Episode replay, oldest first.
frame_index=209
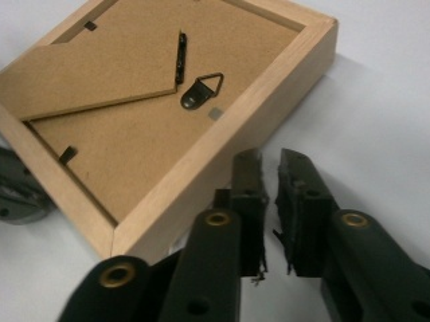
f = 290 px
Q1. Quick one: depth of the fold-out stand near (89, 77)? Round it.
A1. ~5 inches

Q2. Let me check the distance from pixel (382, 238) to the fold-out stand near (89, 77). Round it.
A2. ~5 inches

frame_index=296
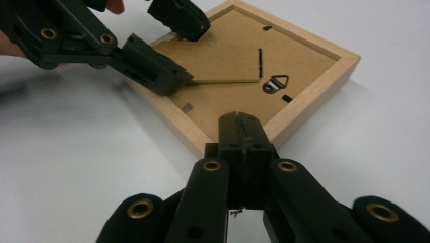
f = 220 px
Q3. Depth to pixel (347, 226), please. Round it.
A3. ~2 inches

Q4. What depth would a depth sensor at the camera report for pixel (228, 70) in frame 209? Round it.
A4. ~4 inches

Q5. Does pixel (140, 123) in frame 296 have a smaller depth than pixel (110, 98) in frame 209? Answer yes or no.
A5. no

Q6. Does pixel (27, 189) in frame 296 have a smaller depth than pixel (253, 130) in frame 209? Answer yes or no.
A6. no

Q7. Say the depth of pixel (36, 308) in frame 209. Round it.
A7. ~5 inches

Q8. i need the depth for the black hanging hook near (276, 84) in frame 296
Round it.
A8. ~5 inches

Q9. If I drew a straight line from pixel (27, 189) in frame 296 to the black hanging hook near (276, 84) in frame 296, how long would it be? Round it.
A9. ~7 inches

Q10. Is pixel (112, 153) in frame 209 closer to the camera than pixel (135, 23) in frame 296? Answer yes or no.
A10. yes

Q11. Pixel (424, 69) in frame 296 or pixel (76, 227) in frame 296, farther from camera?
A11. pixel (424, 69) in frame 296

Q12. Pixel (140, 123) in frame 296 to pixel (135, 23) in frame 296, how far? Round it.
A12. ~5 inches

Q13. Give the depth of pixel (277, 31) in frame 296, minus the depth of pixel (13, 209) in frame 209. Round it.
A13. 2 inches

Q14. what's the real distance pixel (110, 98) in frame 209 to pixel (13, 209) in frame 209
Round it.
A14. ~2 inches

